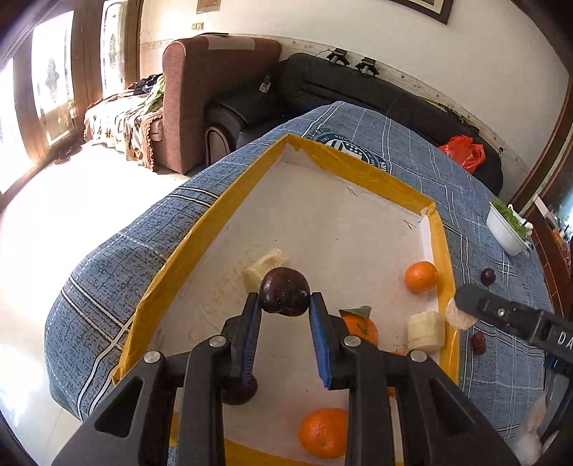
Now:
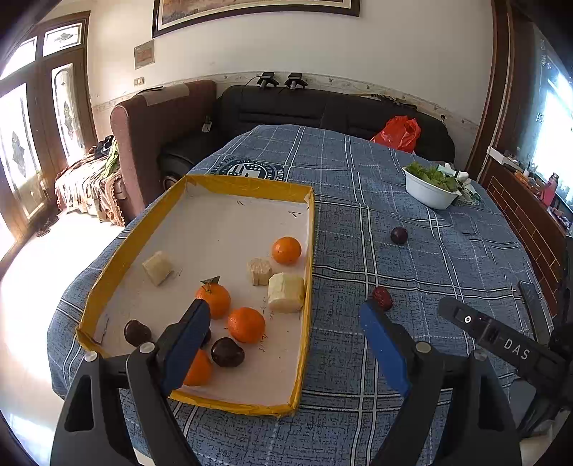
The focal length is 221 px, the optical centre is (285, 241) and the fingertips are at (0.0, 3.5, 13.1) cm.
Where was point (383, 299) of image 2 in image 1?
[481, 344]
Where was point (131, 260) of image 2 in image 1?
[209, 242]
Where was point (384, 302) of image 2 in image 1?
[482, 349]
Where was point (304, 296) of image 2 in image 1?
[447, 343]
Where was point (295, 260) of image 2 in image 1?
[428, 290]
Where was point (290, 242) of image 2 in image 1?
[431, 270]
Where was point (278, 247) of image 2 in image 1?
[416, 272]
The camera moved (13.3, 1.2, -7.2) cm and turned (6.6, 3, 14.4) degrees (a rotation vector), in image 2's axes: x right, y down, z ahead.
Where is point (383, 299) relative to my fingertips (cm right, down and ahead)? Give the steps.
Match in image 1: (481, 344)
Lens distortion: too large to triangulate
Estimated depth ≈ 22.9 cm
Right of the camera ≈ 11.3 cm
Down from the camera ≈ 6.7 cm
Offset = (right, down, depth) - fingertips = (11.3, 6.7, 22.9) - (0.0, 3.5, 13.1) = (11.3, 3.2, 9.8) cm
Is that point where the fingertips would close? no
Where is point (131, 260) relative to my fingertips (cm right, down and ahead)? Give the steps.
Match in image 1: (209, 242)
Lens distortion: too large to triangulate
Estimated depth ≈ 23.5 cm
Right of the camera ≈ -20.0 cm
Down from the camera ≈ 2.4 cm
Offset = (right, down, depth) - fingertips = (-20.0, 2.4, 23.5) - (0.0, 3.5, 13.1) = (-20.0, -1.1, 10.4) cm
Is that point where the fingertips would close? no
